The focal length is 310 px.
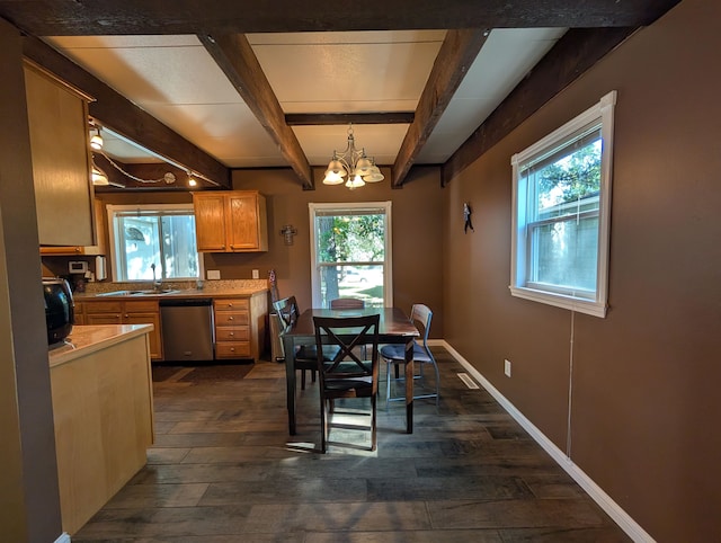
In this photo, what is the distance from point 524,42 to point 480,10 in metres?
0.86

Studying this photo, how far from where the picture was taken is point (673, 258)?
1196 mm

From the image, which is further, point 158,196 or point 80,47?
point 158,196

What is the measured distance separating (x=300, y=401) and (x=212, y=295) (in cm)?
177

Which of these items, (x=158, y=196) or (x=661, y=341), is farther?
(x=158, y=196)

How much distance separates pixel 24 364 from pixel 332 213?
3.47m

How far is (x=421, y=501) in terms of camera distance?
63.8 inches

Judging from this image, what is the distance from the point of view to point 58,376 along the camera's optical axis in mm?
1409

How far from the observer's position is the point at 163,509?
1616 millimetres

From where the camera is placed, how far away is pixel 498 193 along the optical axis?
2688 mm

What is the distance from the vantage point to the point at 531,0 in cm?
112

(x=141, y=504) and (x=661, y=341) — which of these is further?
(x=141, y=504)

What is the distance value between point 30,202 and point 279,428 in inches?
78.2

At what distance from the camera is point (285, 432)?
231cm

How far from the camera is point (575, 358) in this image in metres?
1.76

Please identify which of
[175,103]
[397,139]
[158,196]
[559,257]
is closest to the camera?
[559,257]

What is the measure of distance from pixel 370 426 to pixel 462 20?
2.50 metres

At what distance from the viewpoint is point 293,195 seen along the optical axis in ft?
14.1

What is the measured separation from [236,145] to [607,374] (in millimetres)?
3733

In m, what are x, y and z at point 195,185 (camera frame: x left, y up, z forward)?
(2.21, 1.15, 4.11)

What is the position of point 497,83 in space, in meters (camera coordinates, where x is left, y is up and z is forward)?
(-1.00, 1.37, 2.24)

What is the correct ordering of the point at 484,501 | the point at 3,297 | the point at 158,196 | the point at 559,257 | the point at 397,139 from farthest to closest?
the point at 158,196 > the point at 397,139 > the point at 559,257 > the point at 484,501 > the point at 3,297

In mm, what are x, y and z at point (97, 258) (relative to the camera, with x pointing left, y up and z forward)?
(3598, 177, 4203)
